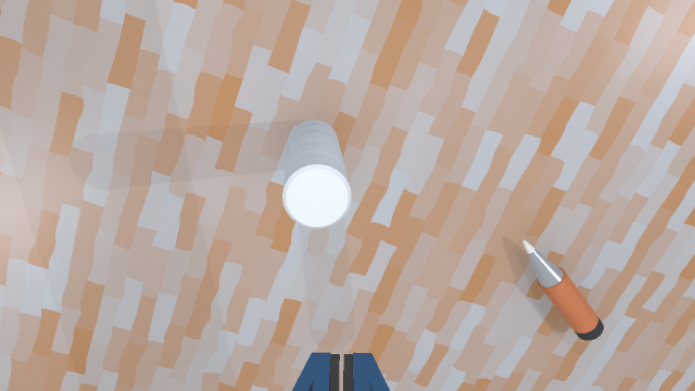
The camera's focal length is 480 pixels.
- How far do I shift left or right to line up with the cylinder? Answer in centimeters.
- 1.1 cm to the left
- does the gripper's pointing line pass within 5 cm of the point at column 450, row 251
- no
- Estimate the left/right move needed to align the gripper with the marker. Answer in centimeters.
- 13.9 cm to the right
- Identify the one nearer the gripper fingertips: the point at column 399, row 388 or the point at column 426, row 261.
- the point at column 426, row 261
